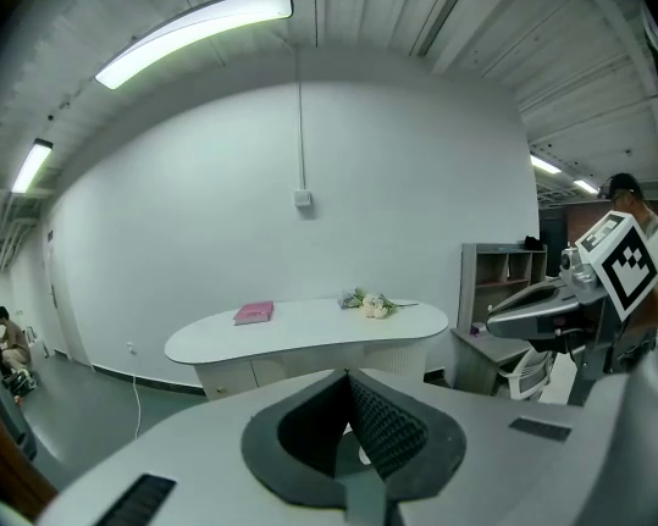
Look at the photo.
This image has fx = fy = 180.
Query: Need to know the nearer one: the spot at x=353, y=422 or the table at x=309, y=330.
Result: the spot at x=353, y=422
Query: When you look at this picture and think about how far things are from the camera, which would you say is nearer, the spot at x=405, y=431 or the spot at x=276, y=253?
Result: the spot at x=405, y=431
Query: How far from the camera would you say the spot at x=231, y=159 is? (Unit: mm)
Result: approx. 1122 millimetres
